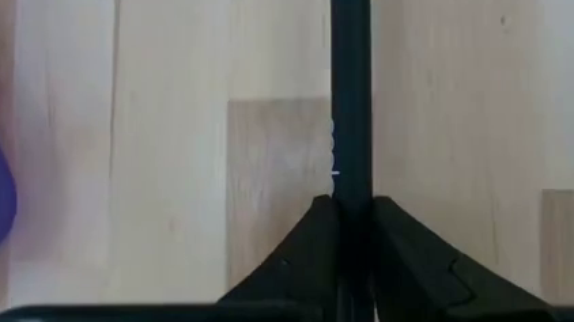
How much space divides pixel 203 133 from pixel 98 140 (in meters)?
0.041

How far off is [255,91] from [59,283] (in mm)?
100

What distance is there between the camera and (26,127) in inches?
6.63

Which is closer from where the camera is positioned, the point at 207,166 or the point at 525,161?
the point at 525,161

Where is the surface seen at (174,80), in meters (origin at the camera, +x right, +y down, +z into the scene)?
(-0.037, -0.027, 0.148)

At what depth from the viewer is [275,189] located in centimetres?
13.7

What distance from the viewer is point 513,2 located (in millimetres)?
114

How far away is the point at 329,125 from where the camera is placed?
131 mm

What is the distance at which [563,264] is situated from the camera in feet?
0.365

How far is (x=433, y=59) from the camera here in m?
0.121

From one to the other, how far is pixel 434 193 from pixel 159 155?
8.9 cm

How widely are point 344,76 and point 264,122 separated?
0.040 meters

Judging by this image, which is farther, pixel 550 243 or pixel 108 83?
pixel 108 83

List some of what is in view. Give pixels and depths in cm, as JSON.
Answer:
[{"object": "black pen", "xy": [351, 57], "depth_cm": 10.5}]

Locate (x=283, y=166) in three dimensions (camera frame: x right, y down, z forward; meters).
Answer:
(-0.001, 0.002, 0.136)

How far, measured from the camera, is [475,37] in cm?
11.7

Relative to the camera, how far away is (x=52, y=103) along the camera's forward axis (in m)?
0.165

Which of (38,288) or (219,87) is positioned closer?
(219,87)
